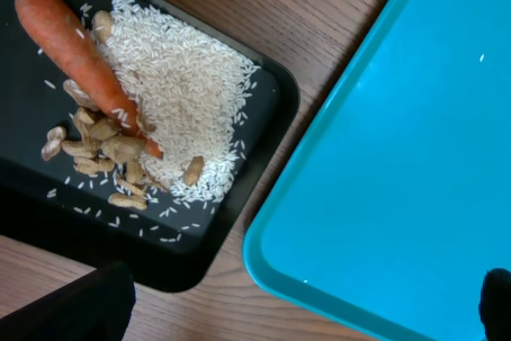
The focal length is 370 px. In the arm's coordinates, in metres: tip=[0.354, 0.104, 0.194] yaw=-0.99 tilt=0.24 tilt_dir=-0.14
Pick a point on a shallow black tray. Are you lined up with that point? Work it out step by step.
Shallow black tray: pixel (6, 108)
Where the gripper would land: (266, 129)
Offset right in the image ≈ -0.179 m
Offset up in the image ≈ 0.017 m
Image right, in the arm's axes = (cos(yaw), sin(yaw)) = (cos(-0.99), sin(-0.99)) = (0.549, -0.836)
Image up, in the arm's axes = (-sin(yaw), cos(yaw)) = (0.836, 0.549)
Move = offset right * image right + offset up * image up = -0.179 * (0.549, -0.836) + 0.017 * (0.836, 0.549) = (-0.084, 0.159) m
New position = tip + move = (0.354, 0.104) + (-0.084, 0.159) = (0.270, 0.263) m
Distance to move = sqrt((-0.084)^2 + 0.159^2) = 0.180 m
Lined up (within 0.02 m)? 0.180 >= 0.02, so no
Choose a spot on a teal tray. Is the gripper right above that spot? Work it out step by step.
Teal tray: pixel (481, 151)
Where the gripper would land: (266, 129)
Offset right in the image ≈ 0.184 m
Offset up in the image ≈ -0.024 m
Image right, in the arm's axes = (cos(yaw), sin(yaw)) = (cos(-0.99), sin(-0.99)) = (0.549, -0.836)
Image up, in the arm's axes = (-sin(yaw), cos(yaw)) = (0.836, 0.549)
Move = offset right * image right + offset up * image up = 0.184 * (0.549, -0.836) + (-0.024) * (0.836, 0.549) = (0.081, -0.167) m
New position = tip + move = (0.354, 0.104) + (0.081, -0.167) = (0.435, -0.063) m
Distance to move = sqrt(0.081^2 + (-0.167)^2) = 0.186 m
Lined up (within 0.02 m)? 0.186 >= 0.02, so no
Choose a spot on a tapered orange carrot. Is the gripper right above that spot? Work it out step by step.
Tapered orange carrot: pixel (53, 27)
Where the gripper would land: (266, 129)
Offset right in the image ≈ -0.128 m
Offset up in the image ≈ 0.070 m
Image right, in the arm's axes = (cos(yaw), sin(yaw)) = (cos(-0.99), sin(-0.99)) = (0.549, -0.836)
Image up, in the arm's axes = (-sin(yaw), cos(yaw)) = (0.836, 0.549)
Move = offset right * image right + offset up * image up = -0.128 * (0.549, -0.836) + 0.070 * (0.836, 0.549) = (-0.012, 0.145) m
New position = tip + move = (0.354, 0.104) + (-0.012, 0.145) = (0.342, 0.249) m
Distance to move = sqrt((-0.012)^2 + 0.145^2) = 0.145 m
Lined up (within 0.02 m)? 0.145 >= 0.02, so no
